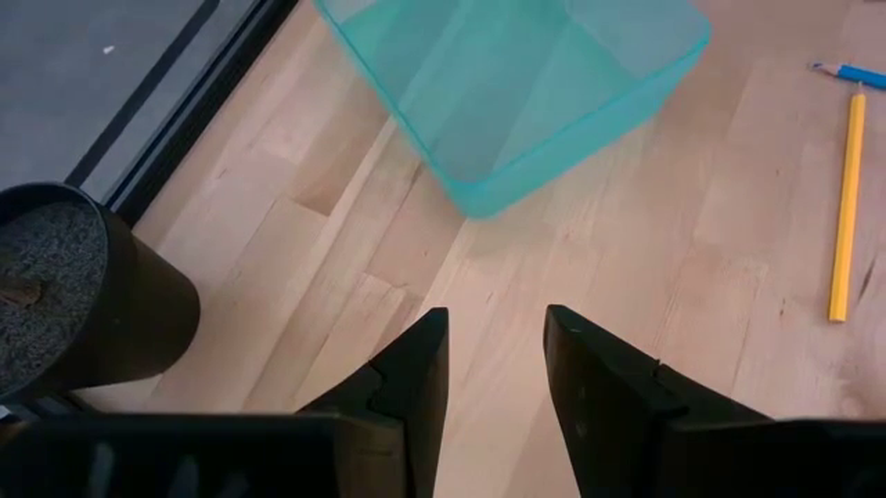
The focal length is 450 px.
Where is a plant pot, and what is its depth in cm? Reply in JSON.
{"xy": [105, 329], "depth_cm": 22.8}
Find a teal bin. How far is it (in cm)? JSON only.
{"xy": [515, 82], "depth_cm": 35.0}
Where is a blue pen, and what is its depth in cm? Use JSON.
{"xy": [850, 74], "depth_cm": 31.0}
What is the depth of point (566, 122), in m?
0.332
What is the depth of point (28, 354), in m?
0.231
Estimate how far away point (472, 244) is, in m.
0.309
